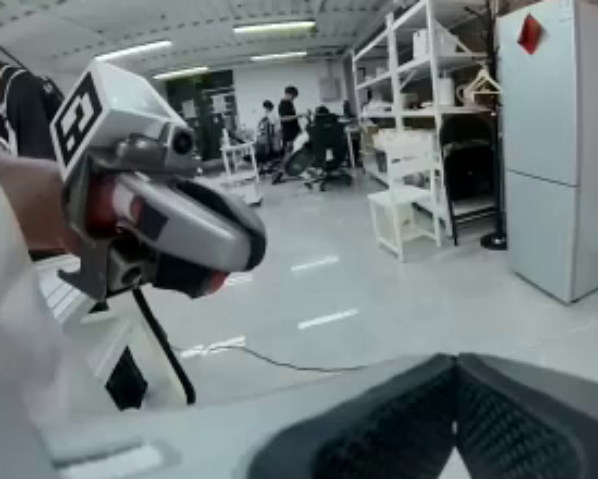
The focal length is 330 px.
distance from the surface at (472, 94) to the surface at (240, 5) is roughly 382 cm
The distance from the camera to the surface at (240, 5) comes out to 440 cm.
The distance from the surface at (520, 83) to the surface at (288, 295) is 197 cm.
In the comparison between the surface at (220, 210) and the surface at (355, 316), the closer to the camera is the surface at (220, 210).
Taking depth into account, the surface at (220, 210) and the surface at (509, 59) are 168 cm apart.
